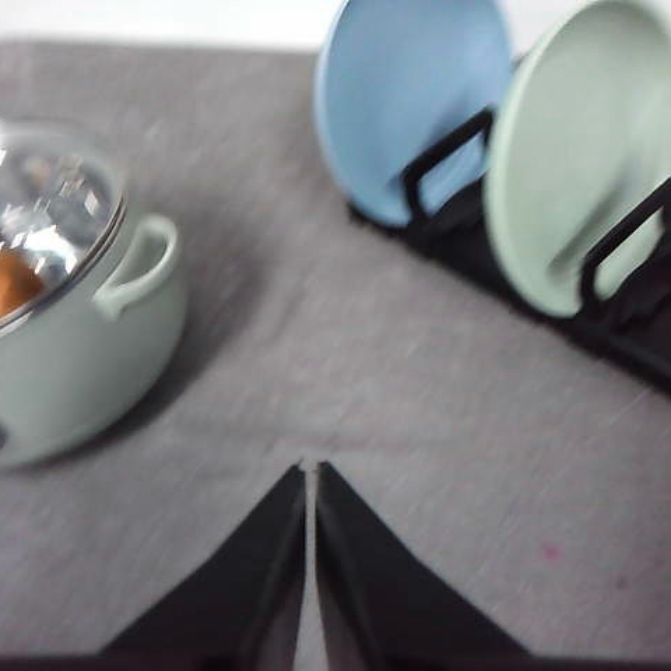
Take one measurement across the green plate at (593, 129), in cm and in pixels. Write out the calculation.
Actual span ≈ 18.6 cm
Edge pixels: (496, 257), (667, 29)
Apparent span = √((667 − 496)² + (257 − 29)²) = 285 px
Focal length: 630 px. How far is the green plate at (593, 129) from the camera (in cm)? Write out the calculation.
Depth = focal length × actual span / apparent span = 630 × 18.6 / 285 = 41.1 cm
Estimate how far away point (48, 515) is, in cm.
42.8
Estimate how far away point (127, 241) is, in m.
0.405
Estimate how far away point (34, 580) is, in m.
0.400
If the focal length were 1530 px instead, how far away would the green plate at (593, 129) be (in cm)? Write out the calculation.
Depth = focal length × actual span / apparent span = 1530 × 18.6 / 285 = 99.9 cm
